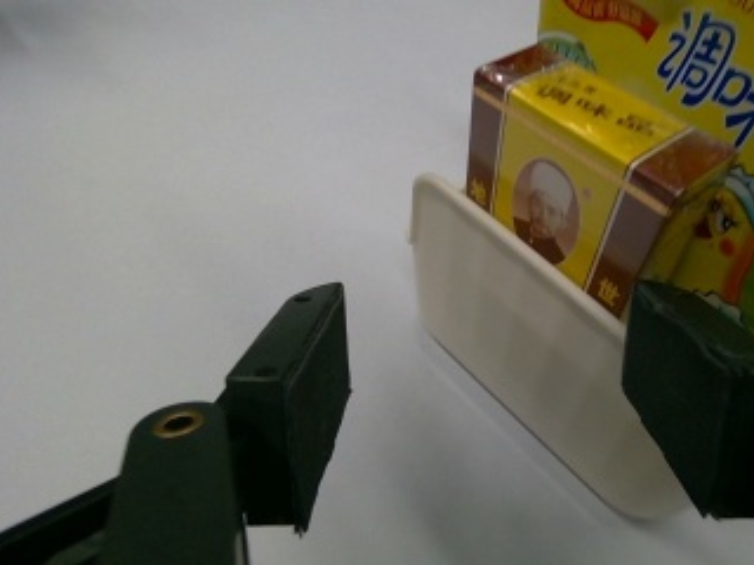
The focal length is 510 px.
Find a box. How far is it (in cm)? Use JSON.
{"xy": [590, 163], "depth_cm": 11.4}
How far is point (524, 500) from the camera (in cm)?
18.3
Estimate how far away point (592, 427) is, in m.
0.156
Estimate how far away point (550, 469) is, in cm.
19.0
